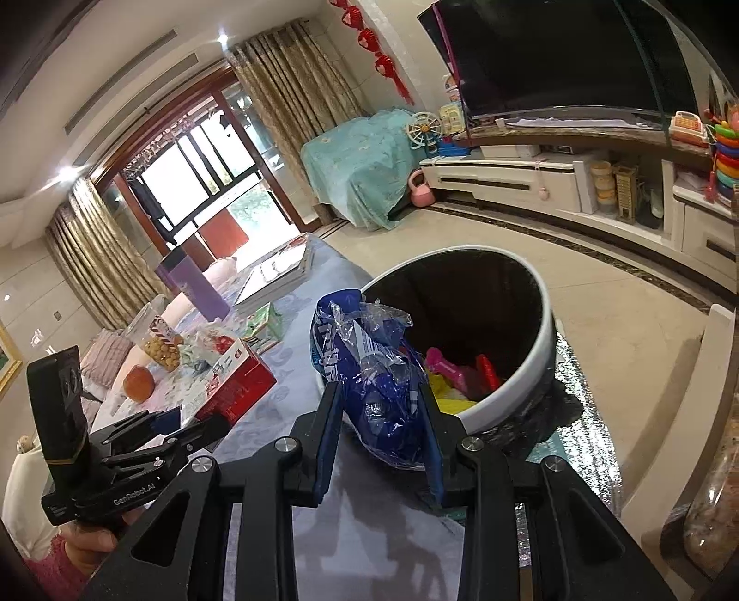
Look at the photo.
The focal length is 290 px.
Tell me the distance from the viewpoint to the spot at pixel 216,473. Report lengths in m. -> 0.062 m
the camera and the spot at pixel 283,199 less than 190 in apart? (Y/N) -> Y
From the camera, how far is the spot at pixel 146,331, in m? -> 0.472 m
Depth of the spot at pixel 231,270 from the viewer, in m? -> 2.008 m
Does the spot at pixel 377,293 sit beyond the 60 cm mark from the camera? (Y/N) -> N
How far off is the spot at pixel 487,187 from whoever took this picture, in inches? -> 48.3 in
